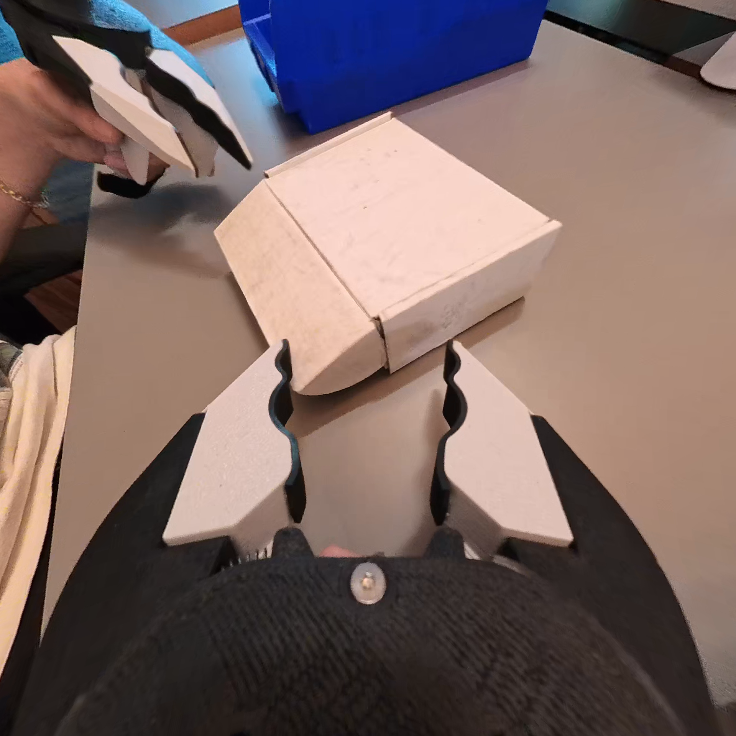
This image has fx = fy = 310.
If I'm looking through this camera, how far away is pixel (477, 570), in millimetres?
It's about 51 mm away.
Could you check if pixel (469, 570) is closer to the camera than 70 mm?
Yes.
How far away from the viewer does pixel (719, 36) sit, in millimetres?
Roughly 312 mm from the viewpoint.
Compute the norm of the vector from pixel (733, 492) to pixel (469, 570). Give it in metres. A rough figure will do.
Straight line: 0.17 m.
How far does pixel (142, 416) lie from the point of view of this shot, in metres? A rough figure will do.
Close to 0.19 m.
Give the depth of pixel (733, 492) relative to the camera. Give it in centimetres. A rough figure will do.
I'd say 14 cm.
